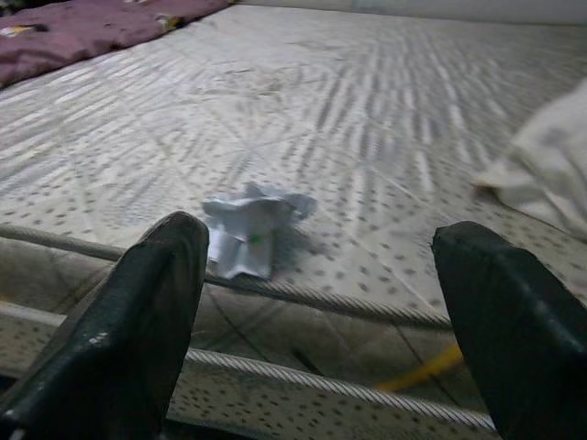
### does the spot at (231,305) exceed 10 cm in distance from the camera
Yes.

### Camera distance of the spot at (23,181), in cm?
40 cm.

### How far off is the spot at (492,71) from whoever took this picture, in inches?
31 in.

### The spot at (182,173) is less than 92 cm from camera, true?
Yes.

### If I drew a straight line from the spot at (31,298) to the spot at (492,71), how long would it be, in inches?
35 in.

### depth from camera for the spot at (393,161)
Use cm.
45 cm.

